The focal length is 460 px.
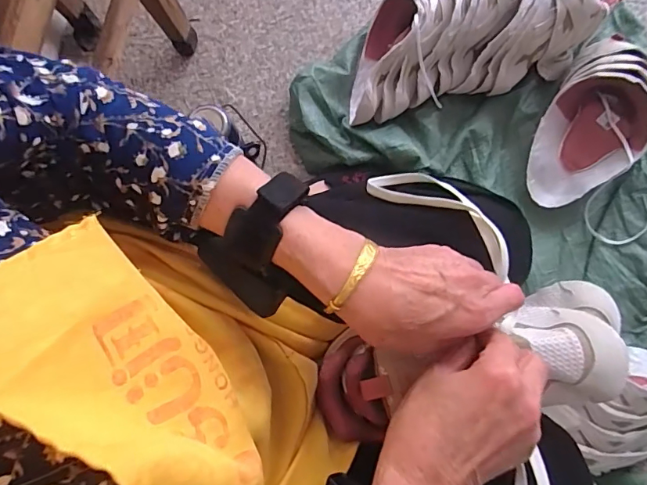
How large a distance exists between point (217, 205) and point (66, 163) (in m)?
0.10

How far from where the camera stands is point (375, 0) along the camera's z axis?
90.0cm

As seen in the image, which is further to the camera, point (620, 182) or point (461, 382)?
point (620, 182)

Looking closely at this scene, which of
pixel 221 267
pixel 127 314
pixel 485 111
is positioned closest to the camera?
pixel 127 314

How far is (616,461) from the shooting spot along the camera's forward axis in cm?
64.7

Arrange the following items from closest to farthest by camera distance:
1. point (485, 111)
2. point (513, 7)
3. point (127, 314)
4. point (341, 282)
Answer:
point (127, 314), point (341, 282), point (513, 7), point (485, 111)

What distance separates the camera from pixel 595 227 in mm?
804

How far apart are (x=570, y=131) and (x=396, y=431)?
2.255 feet

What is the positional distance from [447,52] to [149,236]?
62.0 cm

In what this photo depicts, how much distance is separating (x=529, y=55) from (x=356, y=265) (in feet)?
2.17

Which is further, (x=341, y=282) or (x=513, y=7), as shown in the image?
(x=513, y=7)

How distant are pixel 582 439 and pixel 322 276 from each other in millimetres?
565

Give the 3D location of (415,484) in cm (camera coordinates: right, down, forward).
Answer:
(5.4, 14.2, 27.5)

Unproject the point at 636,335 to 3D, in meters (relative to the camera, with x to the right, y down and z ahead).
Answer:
(0.526, 0.157, 0.773)

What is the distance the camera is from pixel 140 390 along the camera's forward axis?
244 millimetres

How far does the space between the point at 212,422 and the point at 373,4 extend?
2.859ft

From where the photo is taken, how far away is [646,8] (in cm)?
87.6

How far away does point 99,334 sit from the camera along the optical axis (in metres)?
0.24

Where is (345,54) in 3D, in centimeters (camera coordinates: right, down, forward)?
(4.0, -34.6, 83.8)

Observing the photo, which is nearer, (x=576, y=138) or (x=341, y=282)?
(x=341, y=282)

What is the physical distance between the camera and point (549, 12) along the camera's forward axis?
0.71 metres

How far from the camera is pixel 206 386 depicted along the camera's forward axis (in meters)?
0.27

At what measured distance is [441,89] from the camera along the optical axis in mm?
816
